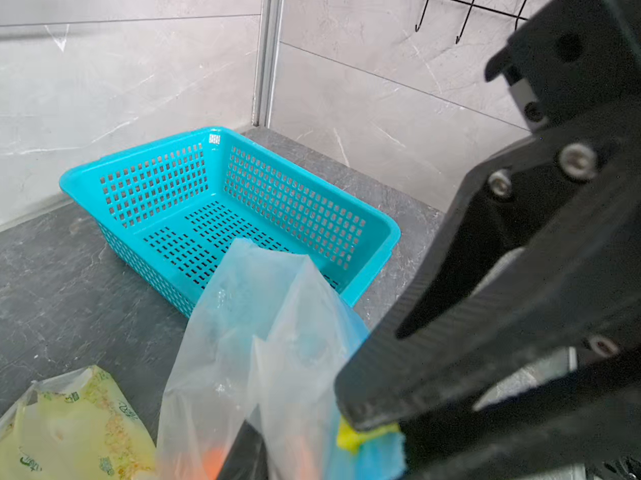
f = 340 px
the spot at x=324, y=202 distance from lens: 0.500 m.
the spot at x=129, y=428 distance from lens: 0.283 m.
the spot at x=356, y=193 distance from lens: 0.709 m.
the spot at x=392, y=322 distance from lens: 0.076 m.
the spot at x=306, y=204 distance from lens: 0.516 m.
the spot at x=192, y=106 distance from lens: 0.681 m.
